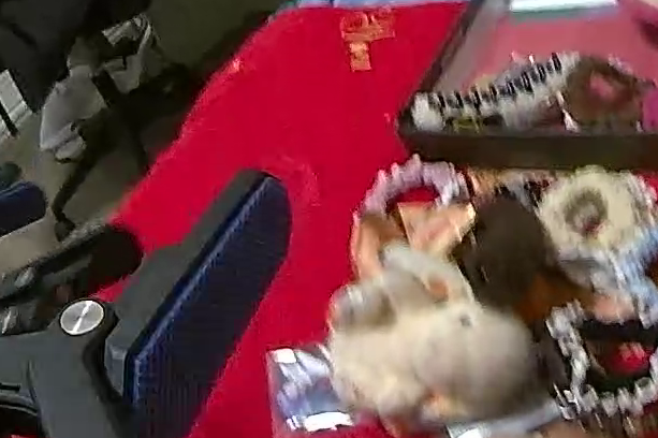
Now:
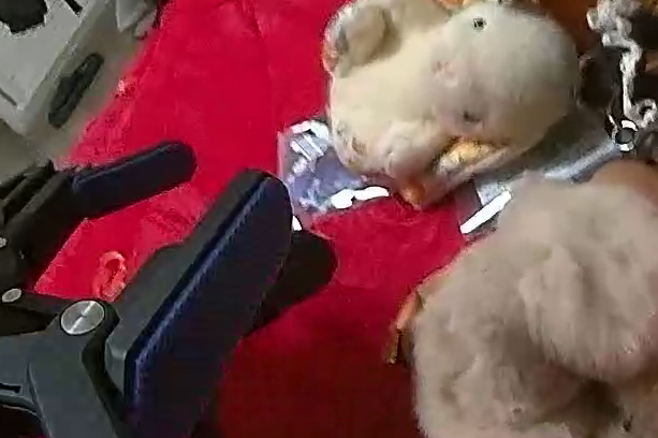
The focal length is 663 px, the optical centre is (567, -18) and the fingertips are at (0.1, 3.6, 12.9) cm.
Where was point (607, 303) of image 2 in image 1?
out of view
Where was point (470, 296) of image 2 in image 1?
out of view
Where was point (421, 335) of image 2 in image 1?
out of view
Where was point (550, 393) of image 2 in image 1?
out of view
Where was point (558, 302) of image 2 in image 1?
out of view
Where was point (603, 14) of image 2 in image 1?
[559, 324]
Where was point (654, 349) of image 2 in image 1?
out of view
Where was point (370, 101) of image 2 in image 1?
[369, 360]
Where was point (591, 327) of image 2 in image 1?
out of view
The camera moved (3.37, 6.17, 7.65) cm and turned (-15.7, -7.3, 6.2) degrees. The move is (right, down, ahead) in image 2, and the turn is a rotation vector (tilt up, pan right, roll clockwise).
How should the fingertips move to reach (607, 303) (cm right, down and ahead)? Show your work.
In image 1: out of view, so can't triangulate
Depth by eye ~ 14.1 cm
Right of the camera ~ 0.9 cm
Down from the camera ~ 7.4 cm
Offset = (right, down, depth) - fingertips = (0.9, 7.4, 14.1) - (0.1, 3.6, 12.9) = (0.8, 3.8, 1.2) cm
Is that point where the fingertips would close? no
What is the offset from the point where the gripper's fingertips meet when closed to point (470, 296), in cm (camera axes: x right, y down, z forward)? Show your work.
In image 1: out of view, so can't triangulate
Depth by eye ~ 15.4 cm
Right of the camera ~ -2.5 cm
Down from the camera ~ 8.0 cm
Offset = (right, down, depth) - fingertips = (-2.5, 8.0, 15.4) - (0.1, 3.6, 12.9) = (-2.6, 4.4, 2.5) cm
Is that point where the fingertips would close? no
